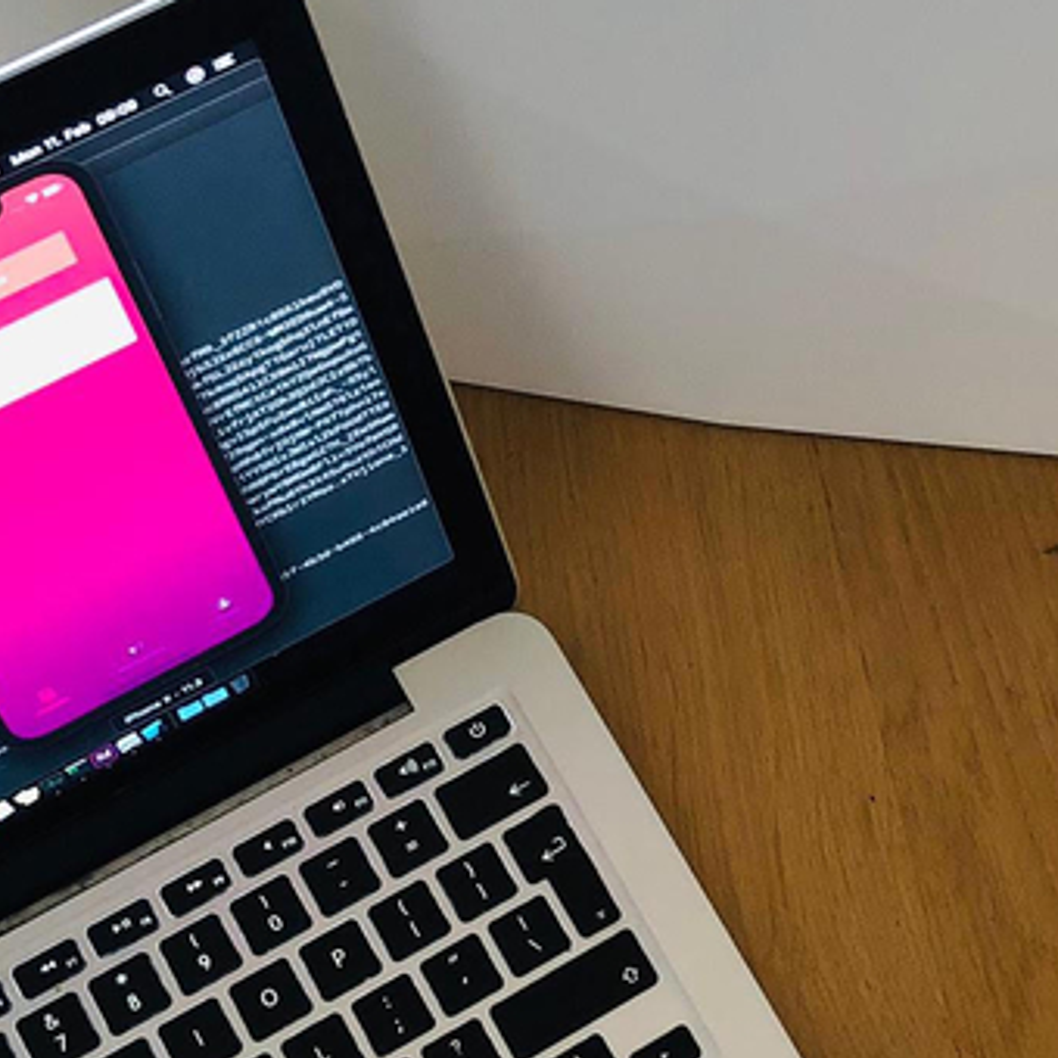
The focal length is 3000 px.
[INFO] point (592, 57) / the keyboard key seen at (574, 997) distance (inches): 8.9
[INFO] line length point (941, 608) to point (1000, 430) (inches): 2.1
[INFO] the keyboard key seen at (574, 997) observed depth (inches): 28.6
